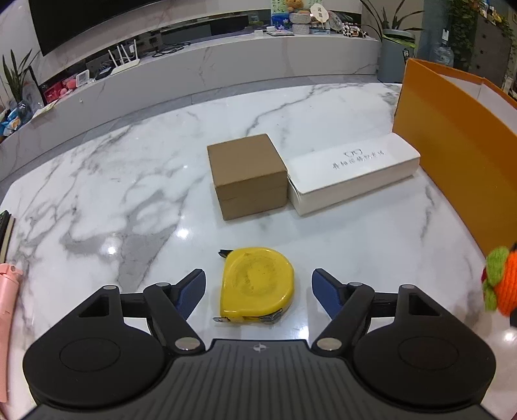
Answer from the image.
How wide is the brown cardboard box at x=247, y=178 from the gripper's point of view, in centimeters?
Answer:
5 cm
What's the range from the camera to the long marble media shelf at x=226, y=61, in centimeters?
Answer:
121 cm
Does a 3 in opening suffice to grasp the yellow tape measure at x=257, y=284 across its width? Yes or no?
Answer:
yes
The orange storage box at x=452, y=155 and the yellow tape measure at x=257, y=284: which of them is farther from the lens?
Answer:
the orange storage box
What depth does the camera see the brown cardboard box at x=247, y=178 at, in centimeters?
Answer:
17 cm
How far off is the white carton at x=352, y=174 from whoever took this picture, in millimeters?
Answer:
190 mm
